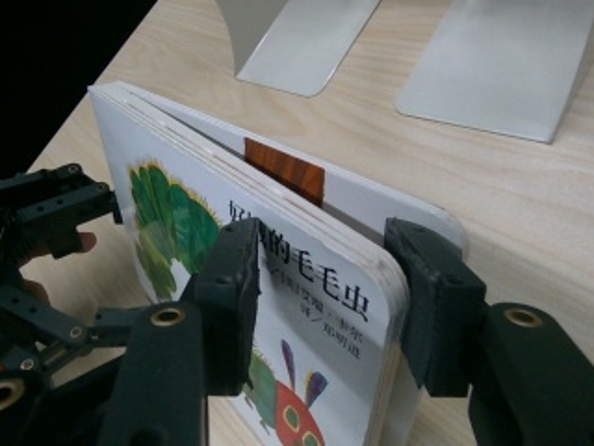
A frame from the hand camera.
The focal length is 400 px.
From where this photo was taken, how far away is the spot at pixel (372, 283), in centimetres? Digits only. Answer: 7.9
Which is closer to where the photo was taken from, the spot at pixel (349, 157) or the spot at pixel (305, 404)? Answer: spot at pixel (305, 404)
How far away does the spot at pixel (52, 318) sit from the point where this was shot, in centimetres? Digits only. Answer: 18.8
